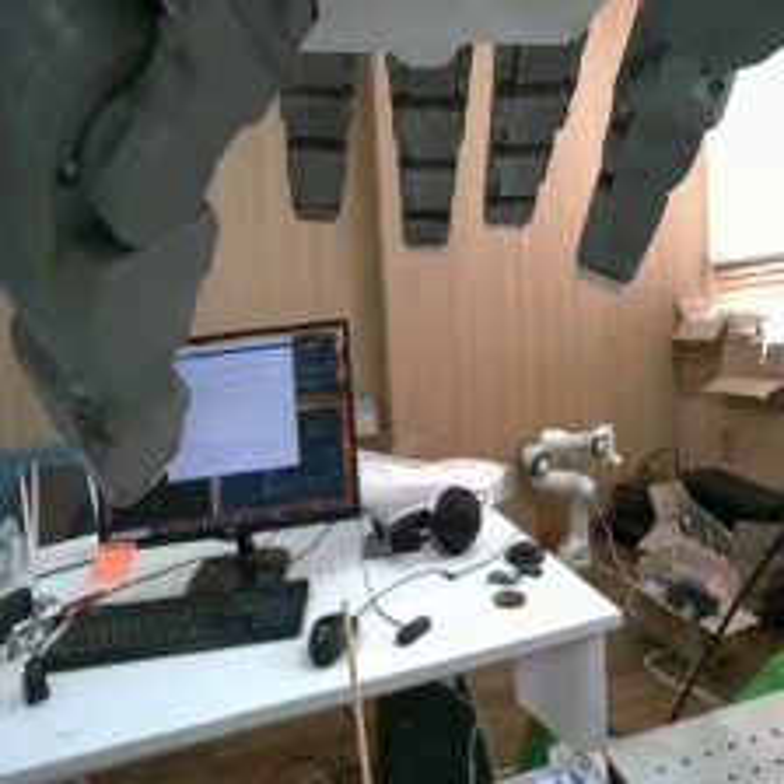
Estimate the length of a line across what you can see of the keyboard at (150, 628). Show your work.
True size ≈ 42.6 cm
Edge pixels: (55, 642), (301, 608)
Size in the image = √((301 − 55)² + (642 − 608)²) = 248 px
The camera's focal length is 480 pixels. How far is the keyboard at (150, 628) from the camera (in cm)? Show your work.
Distance = focal length × true size ÷ size in the image = 480 × 42.6 ÷ 248 = 82.5 cm
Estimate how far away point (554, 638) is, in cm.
75.1
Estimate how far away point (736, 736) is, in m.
0.45
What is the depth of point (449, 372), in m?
2.71
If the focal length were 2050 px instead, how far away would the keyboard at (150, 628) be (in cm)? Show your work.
Distance = focal length × true size ÷ size in the image = 2050 × 42.6 ÷ 248 = 352.1 cm
